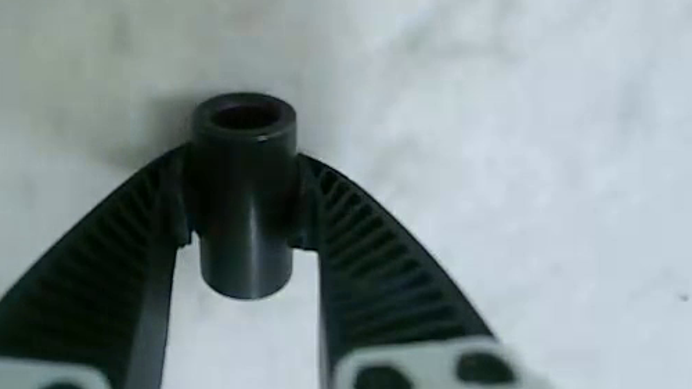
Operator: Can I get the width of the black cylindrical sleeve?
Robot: 0.023 meters
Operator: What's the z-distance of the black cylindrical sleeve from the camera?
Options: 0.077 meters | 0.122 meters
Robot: 0.122 meters
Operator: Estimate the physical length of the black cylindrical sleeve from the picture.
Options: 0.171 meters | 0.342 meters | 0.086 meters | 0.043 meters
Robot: 0.043 meters
